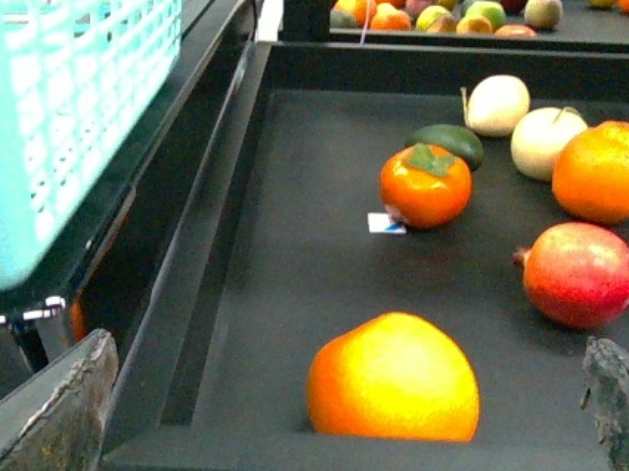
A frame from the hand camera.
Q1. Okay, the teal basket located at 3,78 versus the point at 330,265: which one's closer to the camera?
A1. teal basket located at 3,78

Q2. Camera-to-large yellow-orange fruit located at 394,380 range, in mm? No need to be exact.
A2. 313

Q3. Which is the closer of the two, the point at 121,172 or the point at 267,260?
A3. point at 121,172

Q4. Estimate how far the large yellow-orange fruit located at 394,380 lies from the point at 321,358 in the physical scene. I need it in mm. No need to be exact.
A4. 59

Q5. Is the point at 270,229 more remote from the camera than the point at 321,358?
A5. Yep

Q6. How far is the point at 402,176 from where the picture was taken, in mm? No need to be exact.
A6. 580

